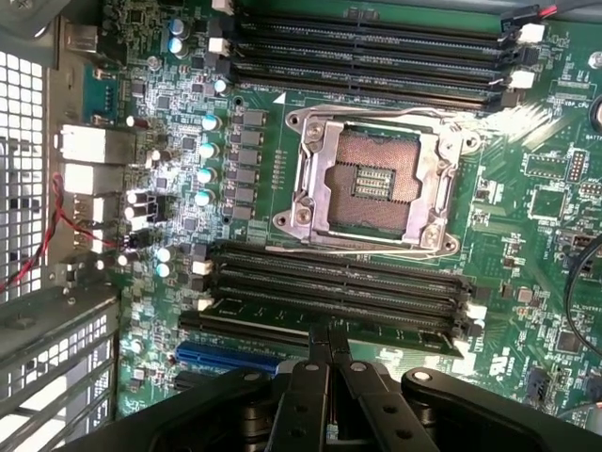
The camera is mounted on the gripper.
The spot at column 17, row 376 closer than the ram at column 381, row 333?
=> yes
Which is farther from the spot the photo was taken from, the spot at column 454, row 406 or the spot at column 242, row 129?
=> the spot at column 242, row 129
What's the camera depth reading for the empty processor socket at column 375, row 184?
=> 20.0 centimetres
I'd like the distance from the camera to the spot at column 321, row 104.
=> 19.7 centimetres
